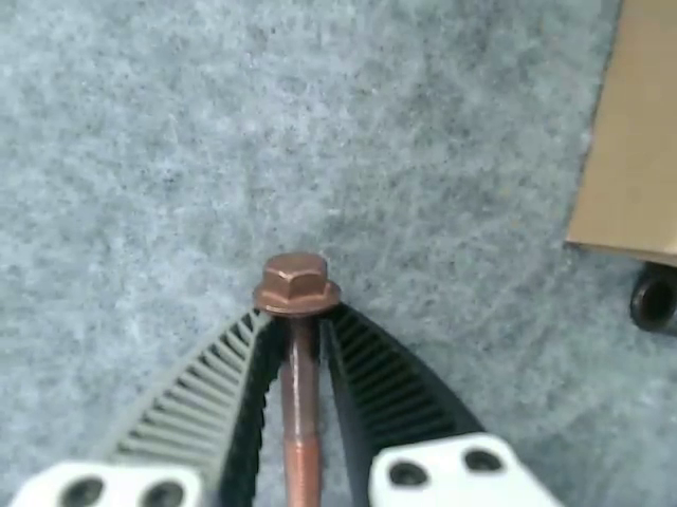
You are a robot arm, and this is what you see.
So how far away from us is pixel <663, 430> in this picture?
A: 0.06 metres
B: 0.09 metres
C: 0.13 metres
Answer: C: 0.13 metres
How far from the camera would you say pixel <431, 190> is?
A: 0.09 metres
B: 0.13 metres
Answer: B: 0.13 metres
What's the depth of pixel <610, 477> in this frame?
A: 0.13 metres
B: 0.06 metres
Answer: A: 0.13 metres
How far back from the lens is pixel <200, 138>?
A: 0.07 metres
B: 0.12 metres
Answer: B: 0.12 metres
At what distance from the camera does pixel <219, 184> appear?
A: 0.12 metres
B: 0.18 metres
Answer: A: 0.12 metres
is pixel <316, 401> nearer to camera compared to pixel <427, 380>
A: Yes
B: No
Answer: B: No
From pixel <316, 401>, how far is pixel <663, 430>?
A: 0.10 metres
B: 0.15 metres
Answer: A: 0.10 metres
